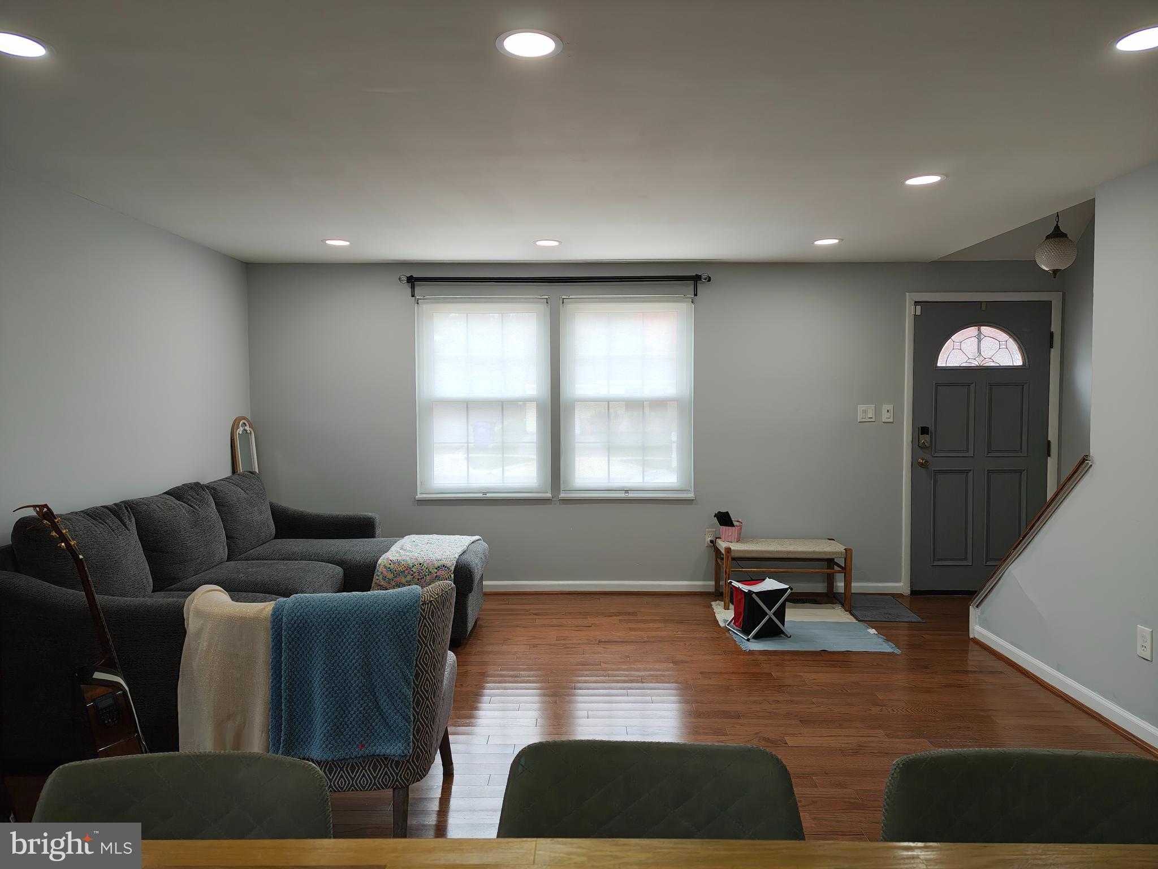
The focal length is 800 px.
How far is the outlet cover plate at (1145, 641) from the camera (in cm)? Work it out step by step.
Edge pixels: (1144, 626), (1144, 660)
Real size: about 12.9 cm
Size in pixels = 660 - 626 = 34 px
Depth = focal length * real size / size in pixels = 800 * 12.9 / 34 = 303.5 cm
